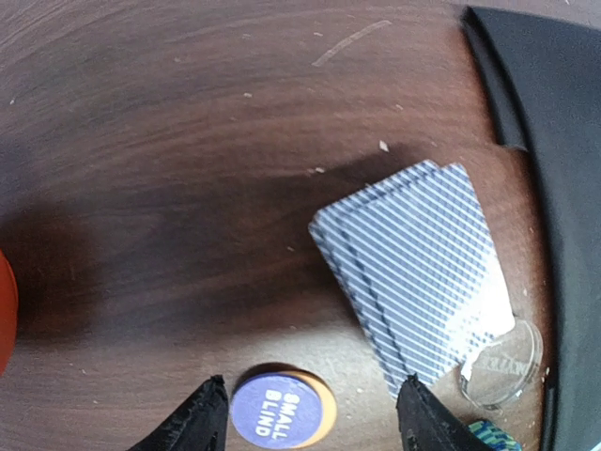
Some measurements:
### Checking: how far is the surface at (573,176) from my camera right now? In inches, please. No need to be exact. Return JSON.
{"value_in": 6}

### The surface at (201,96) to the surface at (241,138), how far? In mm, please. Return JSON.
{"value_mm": 31}

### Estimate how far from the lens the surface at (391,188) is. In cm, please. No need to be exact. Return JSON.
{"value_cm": 13}

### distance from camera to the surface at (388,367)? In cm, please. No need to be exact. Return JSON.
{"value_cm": 12}

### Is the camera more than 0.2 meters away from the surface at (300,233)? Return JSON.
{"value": false}

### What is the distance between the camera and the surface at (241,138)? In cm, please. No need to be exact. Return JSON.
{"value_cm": 14}

